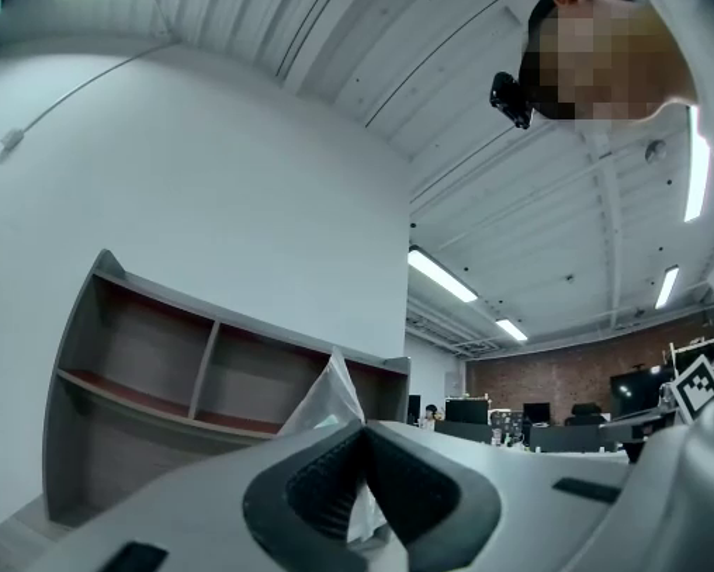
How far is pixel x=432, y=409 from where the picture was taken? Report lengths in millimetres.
3132
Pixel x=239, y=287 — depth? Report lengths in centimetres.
56.4
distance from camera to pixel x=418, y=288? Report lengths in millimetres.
3221
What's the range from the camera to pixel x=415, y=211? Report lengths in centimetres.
204.6
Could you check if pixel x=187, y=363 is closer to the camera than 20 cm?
No.
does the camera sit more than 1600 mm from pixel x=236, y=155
No.
